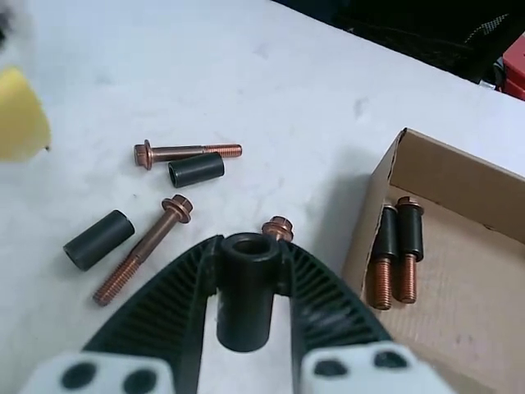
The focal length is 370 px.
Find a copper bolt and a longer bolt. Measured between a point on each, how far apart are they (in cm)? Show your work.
Copper bolt: pixel (177, 207), depth ≈ 22.9 cm
Longer bolt: pixel (411, 213), depth ≈ 25.5 cm
Gap in the image plane ≈ 15.5 cm
Depth gap = 25.5 - 22.9 = 2.6 cm
Straight-line distance = √(gap in the image plane² + depth gap²) = √(15.5² + 2.6²) = 15.7 cm
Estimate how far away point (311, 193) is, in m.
0.28
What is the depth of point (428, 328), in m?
0.23
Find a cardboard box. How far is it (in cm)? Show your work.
Location: (463, 324)
Edges: (433, 139), (433, 364)
Size in the image = 364 - 139 = 225 px
Real size ≈ 14.1 cm
Distance = focal length × real size / size in the image = 370 × 14.1 / 225 = 23.2 cm
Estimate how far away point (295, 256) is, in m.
0.12
